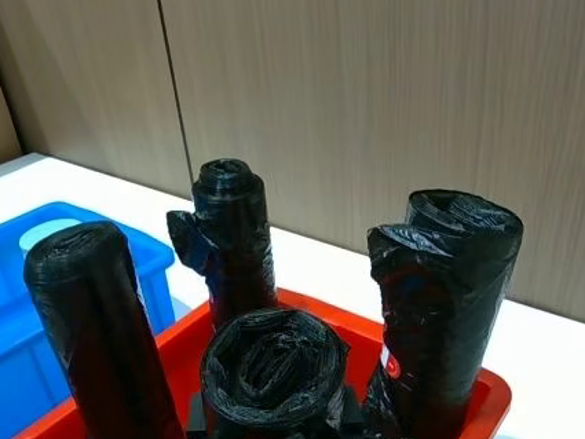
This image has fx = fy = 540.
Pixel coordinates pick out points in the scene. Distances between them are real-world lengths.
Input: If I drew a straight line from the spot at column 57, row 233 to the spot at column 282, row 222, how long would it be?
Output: About 35.3 cm
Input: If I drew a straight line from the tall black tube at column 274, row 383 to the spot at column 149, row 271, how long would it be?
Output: About 27.3 cm
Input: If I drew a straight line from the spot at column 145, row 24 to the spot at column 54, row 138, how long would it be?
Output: About 31.4 cm
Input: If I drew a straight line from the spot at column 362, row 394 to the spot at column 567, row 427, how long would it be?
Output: About 12.1 cm
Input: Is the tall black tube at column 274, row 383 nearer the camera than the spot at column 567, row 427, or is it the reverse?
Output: The tall black tube at column 274, row 383
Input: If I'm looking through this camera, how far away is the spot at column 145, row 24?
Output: About 56.8 cm
